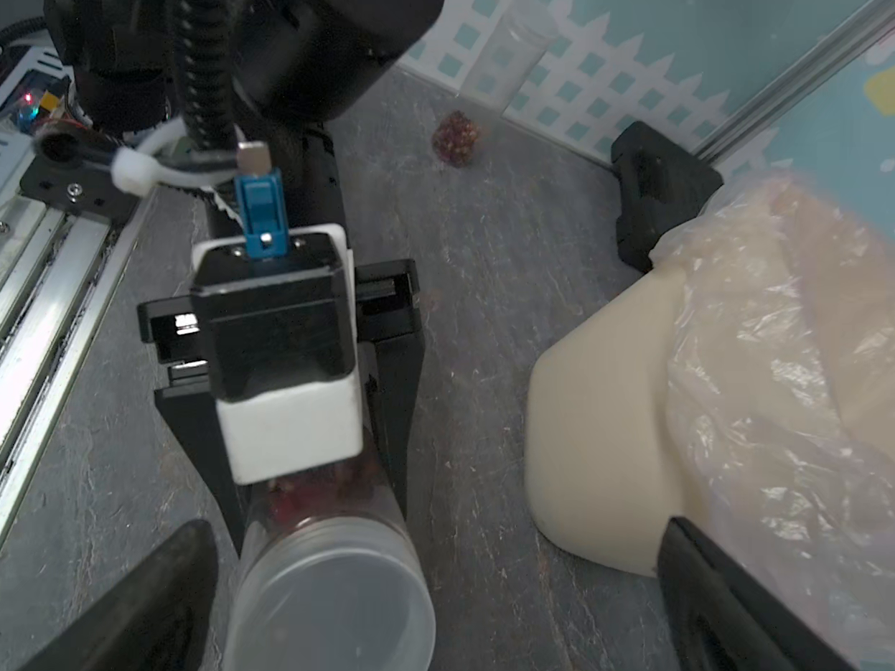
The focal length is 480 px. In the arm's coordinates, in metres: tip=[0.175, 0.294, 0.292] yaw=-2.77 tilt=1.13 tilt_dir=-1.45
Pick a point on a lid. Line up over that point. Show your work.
Lid: pixel (331, 618)
Spot straight below the gripper: (369, 577)
Error right in the image: about -0.006 m
Error up in the image: about -0.008 m
Image right, in the arm's axes = (cos(yaw), sin(yaw)) = (cos(-2.77), sin(-2.77)) = (-0.932, -0.363)
Image up, in the arm's axes = (-sin(yaw), cos(yaw)) = (0.363, -0.932)
Move = error right * image right + error up * image up = -0.006 * (-0.932, -0.363) + (-0.008) * (0.363, -0.932) = (0.003, 0.010) m
Goal = tip + move = (0.175, 0.294) + (0.003, 0.010) = (0.178, 0.304) m
Length of the move = sqrt(0.003^2 + 0.010^2) = 0.010 m
Lined up before the move (within 0.02 m)? 0.010 < 0.02, so yes
